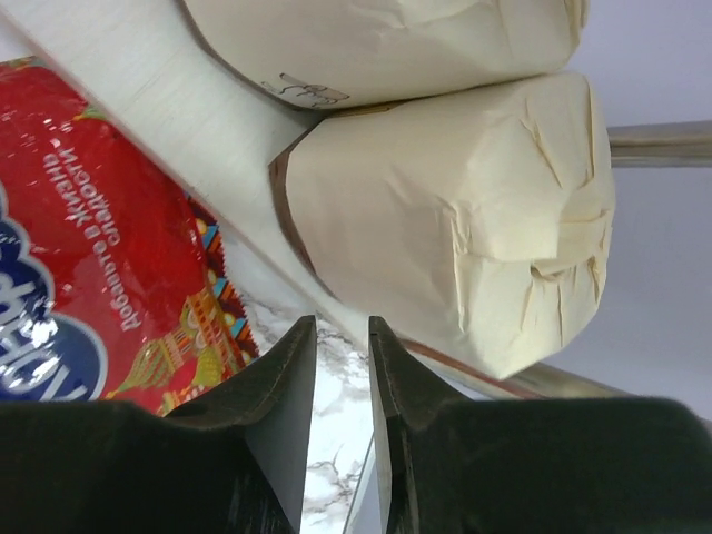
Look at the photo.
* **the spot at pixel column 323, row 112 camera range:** 213mm
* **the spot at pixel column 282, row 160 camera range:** 194mm
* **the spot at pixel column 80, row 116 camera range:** 167mm
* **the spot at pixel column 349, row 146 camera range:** 157mm
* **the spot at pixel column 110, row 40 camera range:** 154mm
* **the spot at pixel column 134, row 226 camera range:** 183mm
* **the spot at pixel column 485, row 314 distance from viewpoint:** 141mm
